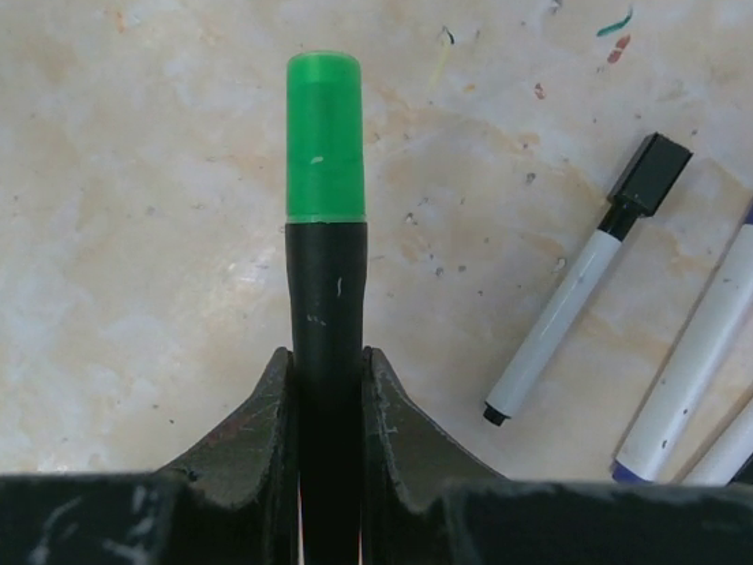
**Question:** Let's figure out how wide the green cap is. (in cm) Use a full sentence.
**Answer:** The width of the green cap is 1.4 cm.

**Question:** Roughly how long would you say the green cap is in cm? Use a full sentence.
**Answer:** Physically, the green cap is about 3.2 cm in length.

**Question:** What's the straight distance from the thick black-barrelled marker at 325,229 over to the green cap at 325,123 in cm? Use a full sentence.
**Answer:** The thick black-barrelled marker at 325,229 and the green cap at 325,123 are 2.0 cm apart.

**Question:** The green cap is how far from the camera in cm? Use a full sentence.
**Answer:** The range from the camera to the green cap is 11.2 cm.

